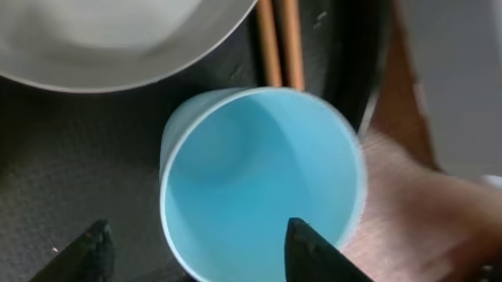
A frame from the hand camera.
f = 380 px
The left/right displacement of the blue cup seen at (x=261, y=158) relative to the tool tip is 31 mm to the right.
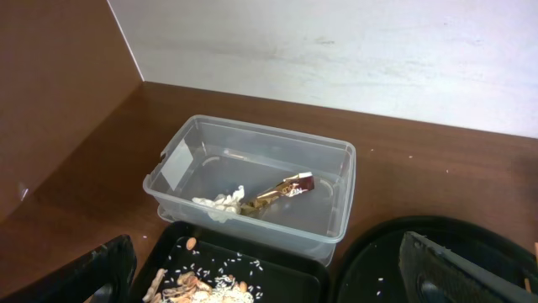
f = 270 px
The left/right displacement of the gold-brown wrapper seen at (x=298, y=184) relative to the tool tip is 52 mm to the right.
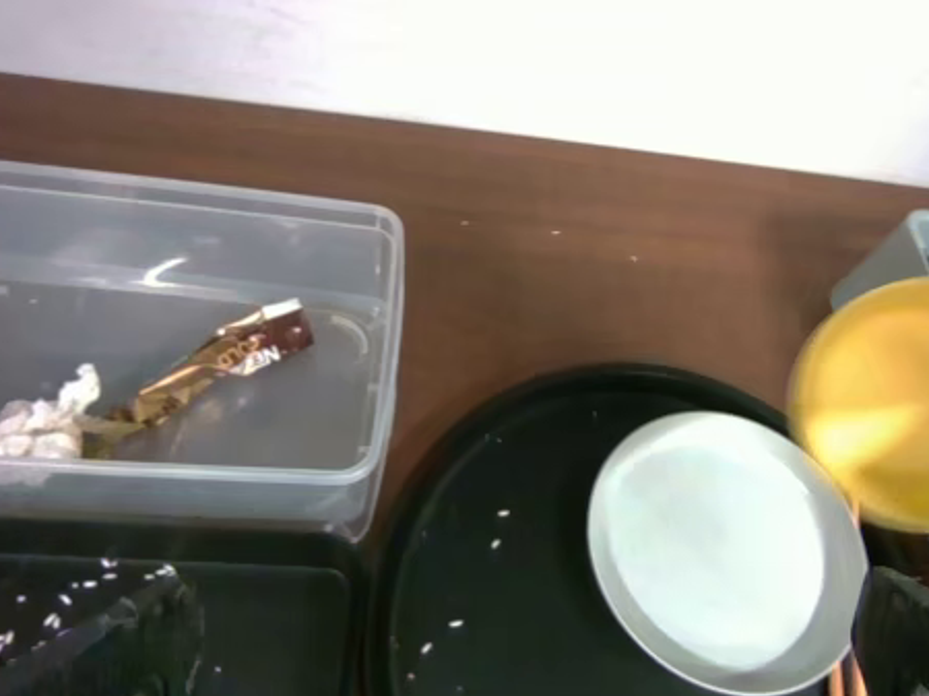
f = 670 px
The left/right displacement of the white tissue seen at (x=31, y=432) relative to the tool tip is 280 mm to the left.
